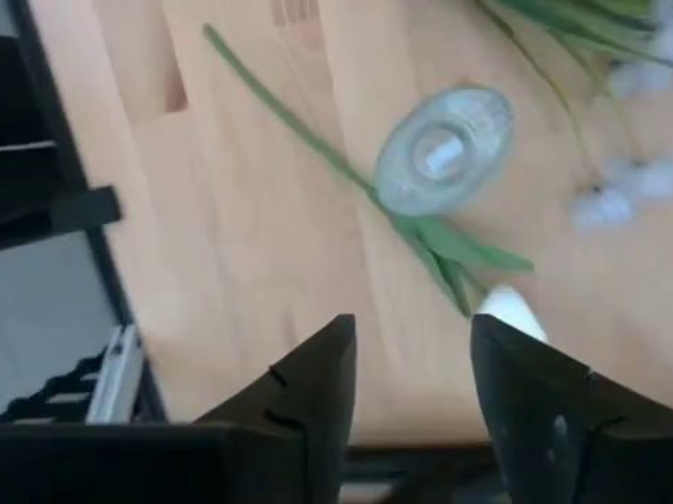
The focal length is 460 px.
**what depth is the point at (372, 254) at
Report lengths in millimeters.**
275 mm

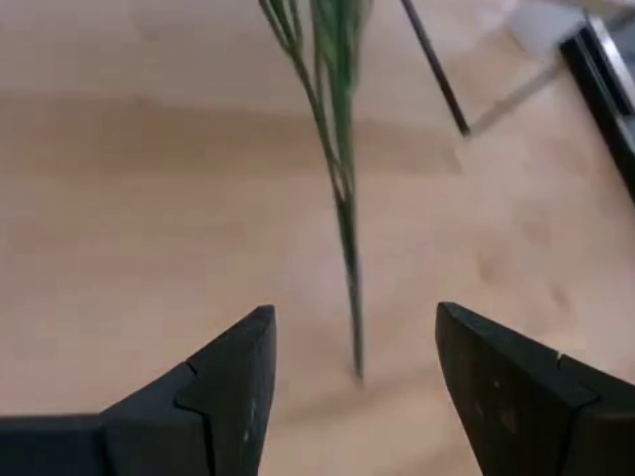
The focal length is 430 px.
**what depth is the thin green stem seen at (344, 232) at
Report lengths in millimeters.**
298 mm

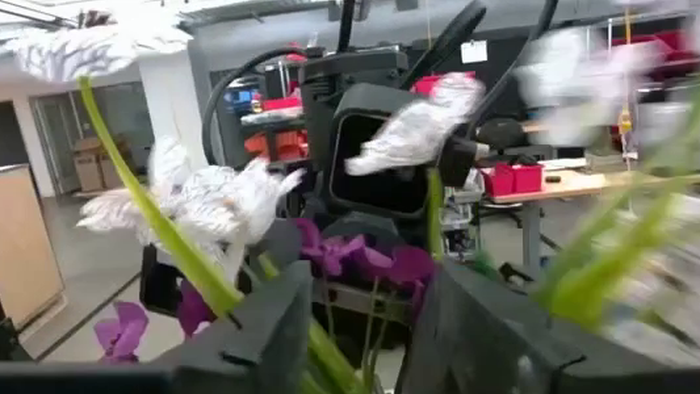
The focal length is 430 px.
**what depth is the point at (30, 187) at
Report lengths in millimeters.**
2872 mm

